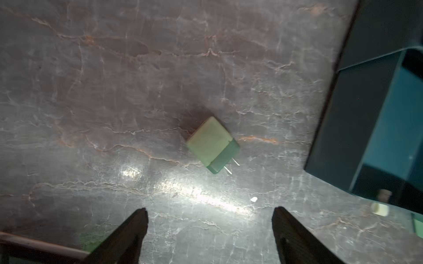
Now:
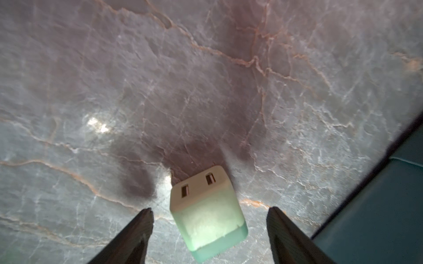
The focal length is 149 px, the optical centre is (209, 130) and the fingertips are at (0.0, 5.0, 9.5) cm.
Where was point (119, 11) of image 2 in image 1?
[136, 56]
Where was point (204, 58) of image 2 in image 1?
[182, 61]
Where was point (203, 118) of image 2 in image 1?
[193, 93]
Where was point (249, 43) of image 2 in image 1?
[203, 43]
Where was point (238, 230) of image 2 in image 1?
[230, 144]
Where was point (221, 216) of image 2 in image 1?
[215, 138]
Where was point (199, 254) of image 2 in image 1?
[213, 167]
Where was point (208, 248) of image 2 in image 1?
[216, 161]
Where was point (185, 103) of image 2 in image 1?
[181, 88]
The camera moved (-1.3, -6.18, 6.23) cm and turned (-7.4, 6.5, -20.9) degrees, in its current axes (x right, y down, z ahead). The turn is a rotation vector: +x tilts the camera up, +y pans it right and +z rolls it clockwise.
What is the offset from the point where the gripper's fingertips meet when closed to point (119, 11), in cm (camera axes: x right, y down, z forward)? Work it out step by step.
Match in image 1: (136, 56)
Lens distortion: small, but non-square pixels can throw off triangulation
Depth by eye ~ 7.6 cm
Right of the camera ~ -4.7 cm
Down from the camera ~ -5.8 cm
From the fingertips = (right, down, depth) - fingertips = (-4.7, -5.8, 7.6) - (0.0, 5.0, 9.5) = (-4.7, -10.8, -1.9) cm
Between the fingers? no
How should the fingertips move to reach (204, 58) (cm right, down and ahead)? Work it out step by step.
Match in image 1: (182, 61)
Lens distortion: small
Corrected for the turn = (182, 61) rotated by (7.4, -6.5, 20.9) degrees = (195, 26)
Parallax in y = 26 - 58 = -32 px
Pixels from centre = 26 - 130 = -104 px
Depth = (focal length * move down - pixels from centre * move ahead) / parallax = (149 * (-6.18) - (-104) * 6.23) / (-32) = (-920.82 - (-647.92)) / (-32) = -272.9 / (-32) = 8.5 cm
Right of the camera ~ -0.3 cm
Down from the camera ~ -3.9 cm
From the fingertips = (right, down, depth) - fingertips = (-0.3, -3.9, 8.5) - (0.0, 5.0, 9.5) = (-0.3, -8.9, -1.0) cm
Between the fingers? no
